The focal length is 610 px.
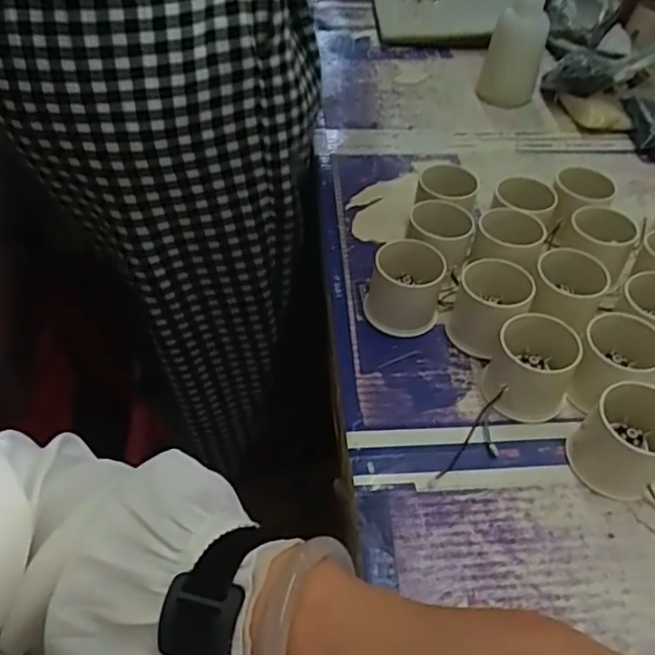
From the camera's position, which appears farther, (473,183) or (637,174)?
(637,174)

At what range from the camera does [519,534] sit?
0.353 metres

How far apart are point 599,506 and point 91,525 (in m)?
0.287

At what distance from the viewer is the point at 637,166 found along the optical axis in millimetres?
622

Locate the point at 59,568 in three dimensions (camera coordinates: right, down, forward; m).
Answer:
(-0.121, 0.109, 0.276)

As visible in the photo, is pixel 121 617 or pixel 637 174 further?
pixel 637 174

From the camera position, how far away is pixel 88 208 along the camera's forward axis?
0.522 m

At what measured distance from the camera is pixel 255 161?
51.6 centimetres

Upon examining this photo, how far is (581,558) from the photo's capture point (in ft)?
1.134

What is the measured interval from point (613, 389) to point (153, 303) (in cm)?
40.6

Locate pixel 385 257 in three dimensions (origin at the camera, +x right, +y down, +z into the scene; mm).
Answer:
(42, -51, 440)

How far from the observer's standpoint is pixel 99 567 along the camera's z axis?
0.270 metres

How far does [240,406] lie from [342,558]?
0.500 meters

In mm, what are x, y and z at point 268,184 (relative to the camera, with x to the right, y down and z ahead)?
(-52, -126, 537)

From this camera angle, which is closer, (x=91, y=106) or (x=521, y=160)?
(x=91, y=106)

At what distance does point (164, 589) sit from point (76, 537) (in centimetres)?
5.1

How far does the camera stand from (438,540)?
35.0 cm

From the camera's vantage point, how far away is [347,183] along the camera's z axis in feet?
1.898

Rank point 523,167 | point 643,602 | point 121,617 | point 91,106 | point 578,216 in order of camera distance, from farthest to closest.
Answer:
point 523,167 > point 578,216 > point 91,106 > point 643,602 > point 121,617

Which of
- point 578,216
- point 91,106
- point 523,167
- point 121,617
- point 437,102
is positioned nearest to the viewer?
point 121,617

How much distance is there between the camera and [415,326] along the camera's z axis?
17.69 inches

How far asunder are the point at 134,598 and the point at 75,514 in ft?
0.169

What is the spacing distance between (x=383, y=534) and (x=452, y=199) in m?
0.276
